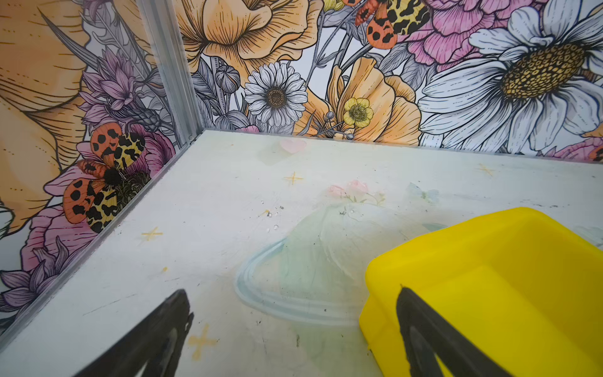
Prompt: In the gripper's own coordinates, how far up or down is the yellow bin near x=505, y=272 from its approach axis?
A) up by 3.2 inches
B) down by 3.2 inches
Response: B

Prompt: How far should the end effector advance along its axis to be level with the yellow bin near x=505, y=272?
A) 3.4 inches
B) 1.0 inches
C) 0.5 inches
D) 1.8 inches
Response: A

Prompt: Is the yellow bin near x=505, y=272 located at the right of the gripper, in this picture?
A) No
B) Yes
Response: B

